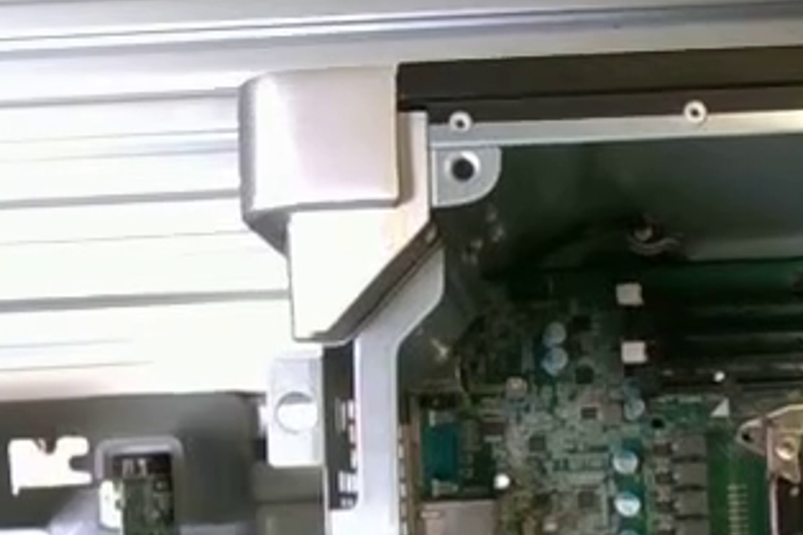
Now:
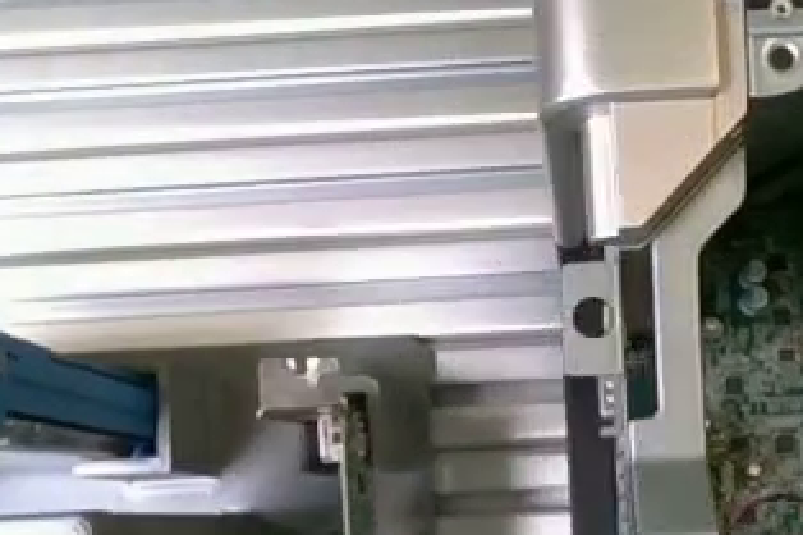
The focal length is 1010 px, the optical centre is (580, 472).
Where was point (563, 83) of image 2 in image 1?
[255, 193]
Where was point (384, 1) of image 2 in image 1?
[212, 63]
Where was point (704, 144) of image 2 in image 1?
[389, 251]
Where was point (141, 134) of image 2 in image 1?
out of view
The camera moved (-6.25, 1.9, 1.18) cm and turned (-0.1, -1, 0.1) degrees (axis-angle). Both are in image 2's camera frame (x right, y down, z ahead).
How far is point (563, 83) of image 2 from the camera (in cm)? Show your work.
Match in image 1: (255, 193)
Lens distortion: small
Corrected for the turn = (255, 193) rotated by (0.1, 1, -0.1) degrees = (274, 193)
Shift in x = 274 - 563 = -289 px
Pixels from centre = 274 - 580 = -306 px
Depth = (focal length * move right - pixels from centre * move ahead) / shift = (1010 * (-6.25) - (-306) * 1.18) / (-289) = (-6312.5 - (-361.08)) / (-289) = -5951.42 / (-289) = 20.6 cm
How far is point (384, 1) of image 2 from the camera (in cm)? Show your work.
Match in image 1: (212, 63)
Lens distortion: small
Corrected for the turn = (212, 63) rotated by (0.1, 1, -0.1) degrees = (231, 64)
Shift in x = 231 - 384 = -153 px
Pixels from centre = 231 - 580 = -349 px
Depth = (focal length * move right - pixels from centre * move ahead) / shift = (1010 * (-6.25) - (-349) * 1.18) / (-153) = (-6312.5 - (-411.82)) / (-153) = -5900.68 / (-153) = 38.6 cm
